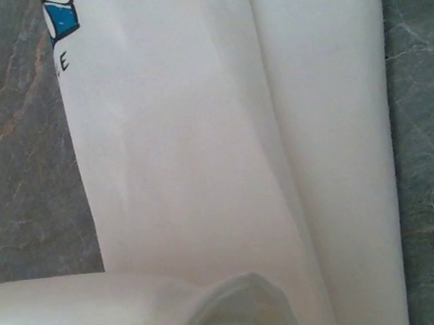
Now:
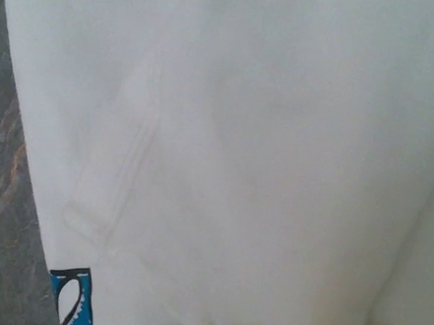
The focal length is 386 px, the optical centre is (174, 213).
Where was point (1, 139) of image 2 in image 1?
[24, 38]
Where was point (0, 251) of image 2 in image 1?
[33, 138]
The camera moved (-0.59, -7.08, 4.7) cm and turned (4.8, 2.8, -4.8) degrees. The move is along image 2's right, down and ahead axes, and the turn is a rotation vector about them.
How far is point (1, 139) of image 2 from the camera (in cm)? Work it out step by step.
In image 1: (24, 38)
Lens distortion: small
With the camera's turn undone = (24, 38) rotated by (-4.8, -2.8, 4.8) degrees = (21, 60)
Shift in y = 60 - 139 = -79 px
Pixels from centre = 60 - 213 = -153 px
Depth = (focal length × move down - pixels from centre × move ahead) / shift = (386 × (-7.08) - (-153) × 4.7) / (-79) = (-2732.88 - (-719.1)) / (-79) = -2013.78 / (-79) = 25.5 cm
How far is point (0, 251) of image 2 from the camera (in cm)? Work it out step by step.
In image 1: (33, 138)
Lens distortion: small
With the camera's turn undone = (33, 138) rotated by (-4.8, -2.8, 4.8) degrees = (19, 158)
Shift in y = 158 - 251 = -93 px
Pixels from centre = 158 - 213 = -55 px
Depth = (focal length × move down - pixels from centre × move ahead) / shift = (386 × (-7.08) - (-55) × 4.7) / (-93) = (-2732.88 - (-258.5)) / (-93) = -2474.38 / (-93) = 26.6 cm
